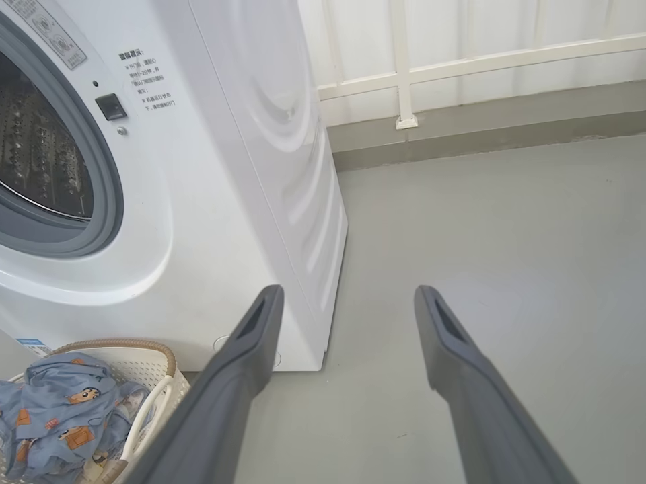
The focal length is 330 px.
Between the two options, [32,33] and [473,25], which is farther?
[473,25]

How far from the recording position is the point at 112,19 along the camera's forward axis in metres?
0.240

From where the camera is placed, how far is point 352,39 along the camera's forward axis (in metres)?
0.946

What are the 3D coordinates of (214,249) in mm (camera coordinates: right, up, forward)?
(-120, -8, 374)

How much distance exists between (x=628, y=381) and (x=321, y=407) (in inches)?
16.44

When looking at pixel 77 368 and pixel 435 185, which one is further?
pixel 435 185

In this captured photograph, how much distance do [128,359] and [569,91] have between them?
1.338m

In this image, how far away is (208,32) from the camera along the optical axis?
0.927 ft

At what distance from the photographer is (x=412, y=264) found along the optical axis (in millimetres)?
679

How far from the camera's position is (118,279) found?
0.464 metres

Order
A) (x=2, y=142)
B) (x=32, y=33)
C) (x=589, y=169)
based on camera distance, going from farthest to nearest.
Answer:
(x=589, y=169) → (x=2, y=142) → (x=32, y=33)

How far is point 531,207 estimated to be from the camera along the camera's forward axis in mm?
719

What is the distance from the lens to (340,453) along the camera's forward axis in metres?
0.438

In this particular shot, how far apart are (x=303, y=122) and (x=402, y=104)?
0.583m

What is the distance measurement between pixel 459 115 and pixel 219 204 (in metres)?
0.949

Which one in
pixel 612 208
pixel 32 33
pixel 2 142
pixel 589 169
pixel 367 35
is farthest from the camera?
pixel 367 35

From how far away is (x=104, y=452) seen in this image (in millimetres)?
496

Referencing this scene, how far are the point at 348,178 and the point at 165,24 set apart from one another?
2.682ft

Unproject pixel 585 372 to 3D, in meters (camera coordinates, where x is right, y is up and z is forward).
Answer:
(0.360, -0.180, 0.429)

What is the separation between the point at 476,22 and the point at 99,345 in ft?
3.756

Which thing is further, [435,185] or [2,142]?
[435,185]

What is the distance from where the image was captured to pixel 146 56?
25.3cm

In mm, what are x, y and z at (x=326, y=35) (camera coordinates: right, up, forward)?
(11, 600, 947)
